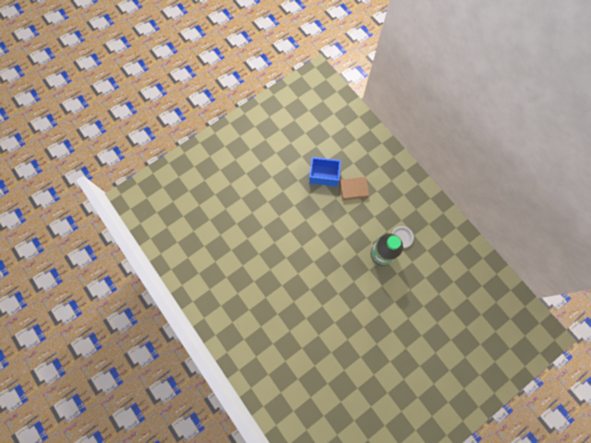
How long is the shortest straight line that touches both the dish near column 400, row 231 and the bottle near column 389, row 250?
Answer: 0.8 centimetres
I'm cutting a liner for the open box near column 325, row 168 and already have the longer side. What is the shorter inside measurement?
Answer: 5.1 centimetres
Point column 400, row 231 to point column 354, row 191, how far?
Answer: 16.3 centimetres
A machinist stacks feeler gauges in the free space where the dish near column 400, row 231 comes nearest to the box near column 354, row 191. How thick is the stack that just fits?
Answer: 11.1 centimetres
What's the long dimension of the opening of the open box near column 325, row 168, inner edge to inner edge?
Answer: 7.2 centimetres
